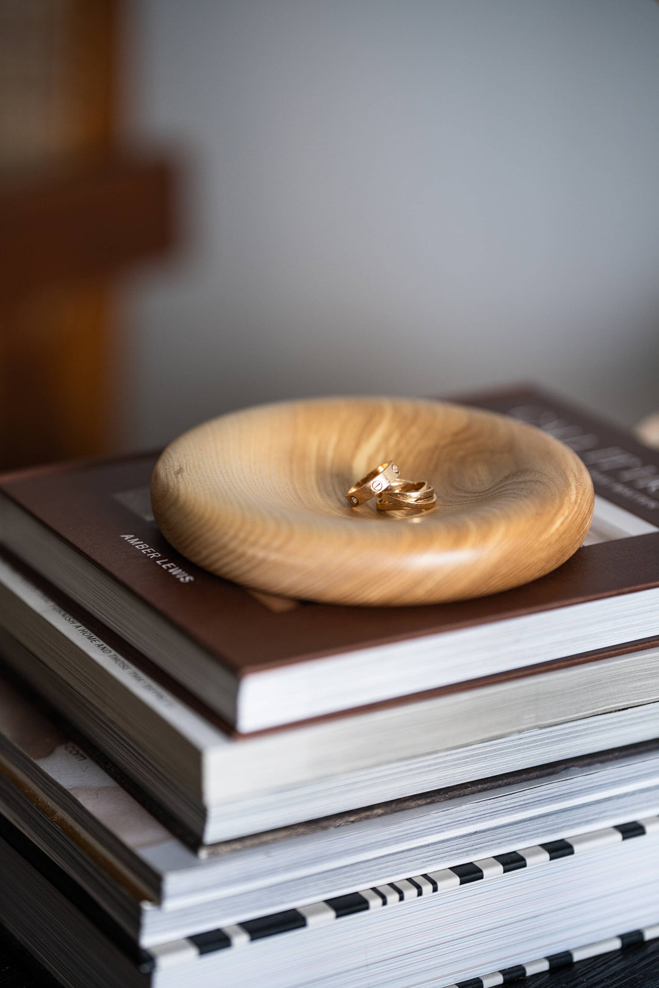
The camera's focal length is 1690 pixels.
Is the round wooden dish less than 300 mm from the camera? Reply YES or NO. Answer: NO
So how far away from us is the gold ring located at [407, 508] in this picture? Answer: ~619 mm
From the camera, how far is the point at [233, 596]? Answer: ~576 mm
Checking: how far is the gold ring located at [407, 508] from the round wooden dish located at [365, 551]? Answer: ~68 mm
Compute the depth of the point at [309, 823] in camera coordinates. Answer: ~558 mm
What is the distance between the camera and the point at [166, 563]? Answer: ~597 mm
